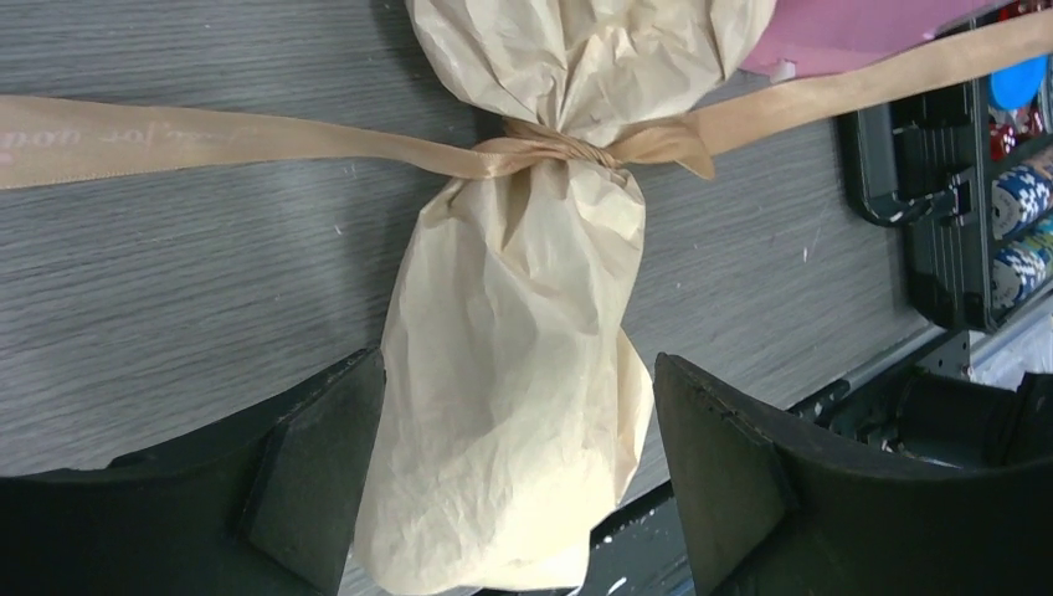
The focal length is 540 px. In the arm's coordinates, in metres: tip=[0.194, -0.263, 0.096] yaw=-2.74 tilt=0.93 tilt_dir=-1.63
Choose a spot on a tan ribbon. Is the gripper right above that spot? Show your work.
Tan ribbon: at (186, 137)
Going straight down, the gripper lands at: (475, 351)
Offset right in the picture ≈ -0.077 m
Offset up in the picture ≈ 0.069 m
Picture right, in the arm's axes = (cos(yaw), sin(yaw)) = (cos(-2.74), sin(-2.74)) = (-0.920, -0.391)
Picture up, in the arm's axes = (-sin(yaw), cos(yaw)) = (0.391, -0.920)
Move = offset right * picture right + offset up * picture up = -0.077 * (-0.920, -0.391) + 0.069 * (0.391, -0.920) = (0.098, -0.033) m
Goal = tip + move = (0.194, -0.263) + (0.098, -0.033) = (0.292, -0.296) m
Distance to move = sqrt(0.098^2 + (-0.033)^2) = 0.103 m
Lined up (within 0.02 m)? 0.103 >= 0.02, so no
